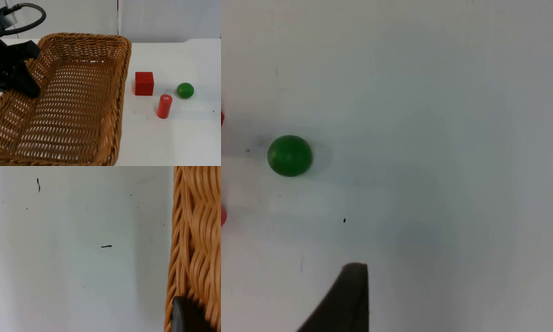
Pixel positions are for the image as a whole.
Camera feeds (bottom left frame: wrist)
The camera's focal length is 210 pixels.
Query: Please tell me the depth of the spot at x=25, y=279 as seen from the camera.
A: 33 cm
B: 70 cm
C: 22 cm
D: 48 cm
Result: C
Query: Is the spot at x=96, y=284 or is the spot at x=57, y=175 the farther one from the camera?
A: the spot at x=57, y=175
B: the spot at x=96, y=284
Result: B
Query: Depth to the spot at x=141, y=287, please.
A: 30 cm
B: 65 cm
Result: A
